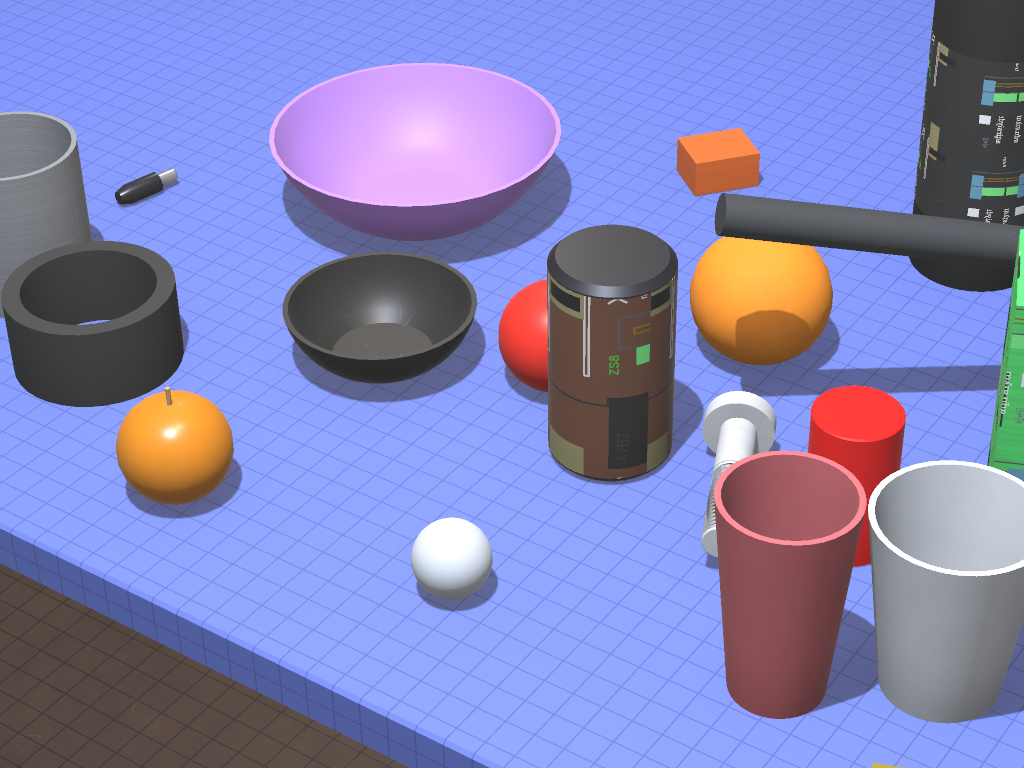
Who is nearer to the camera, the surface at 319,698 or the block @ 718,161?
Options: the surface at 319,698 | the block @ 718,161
the surface at 319,698
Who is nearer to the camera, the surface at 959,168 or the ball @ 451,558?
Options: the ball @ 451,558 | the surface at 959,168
the ball @ 451,558
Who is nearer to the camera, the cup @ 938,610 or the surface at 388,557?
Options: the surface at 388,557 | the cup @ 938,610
the cup @ 938,610
